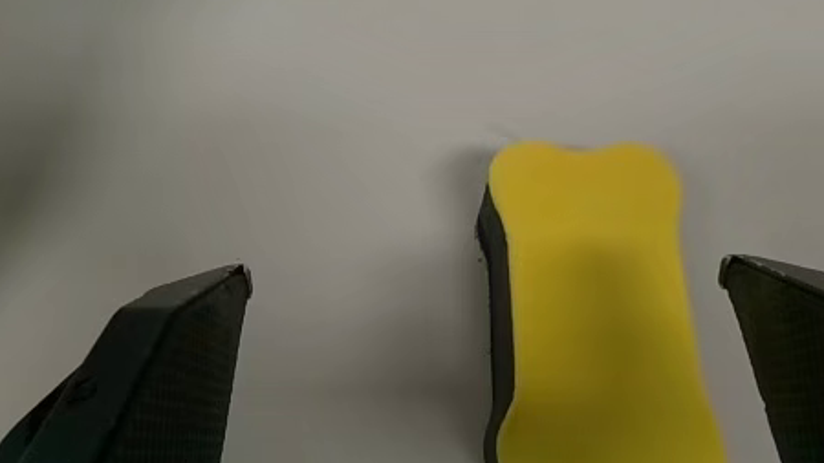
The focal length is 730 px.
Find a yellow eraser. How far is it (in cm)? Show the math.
Position in the image: (601, 324)
Endpoints: (491, 332), (692, 326)
Span in pixels = sqrt((692 - 491)**2 + (332 - 326)**2) = 201 px
Actual span ~ 3.8 cm
Depth = focal length * actual span / span in pixels = 730 * 3.8 / 201 = 13.8 cm
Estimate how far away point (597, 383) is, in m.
0.129
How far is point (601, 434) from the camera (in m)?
0.125
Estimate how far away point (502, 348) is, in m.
0.140
